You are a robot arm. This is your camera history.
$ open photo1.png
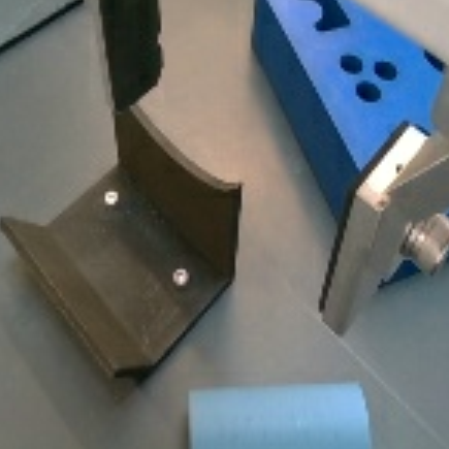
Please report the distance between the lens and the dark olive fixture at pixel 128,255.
~34.0 cm.
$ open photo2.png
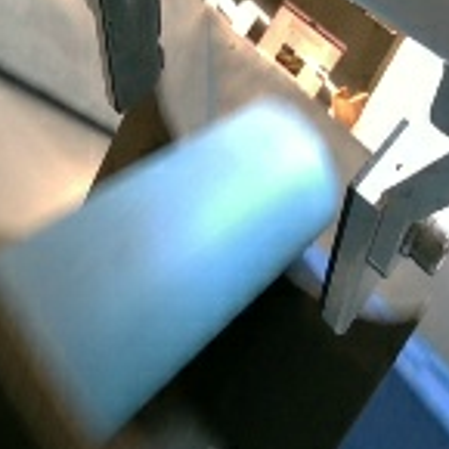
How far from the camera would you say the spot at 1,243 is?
~16.2 cm.
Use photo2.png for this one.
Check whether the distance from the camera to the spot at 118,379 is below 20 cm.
Yes.
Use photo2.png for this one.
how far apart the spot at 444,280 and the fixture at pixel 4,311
~54.2 cm.
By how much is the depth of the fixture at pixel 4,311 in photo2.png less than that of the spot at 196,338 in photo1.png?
24.2 cm.
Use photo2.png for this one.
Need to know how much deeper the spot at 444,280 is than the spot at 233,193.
~41.3 cm.
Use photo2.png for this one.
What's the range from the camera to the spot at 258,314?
~16.1 cm.
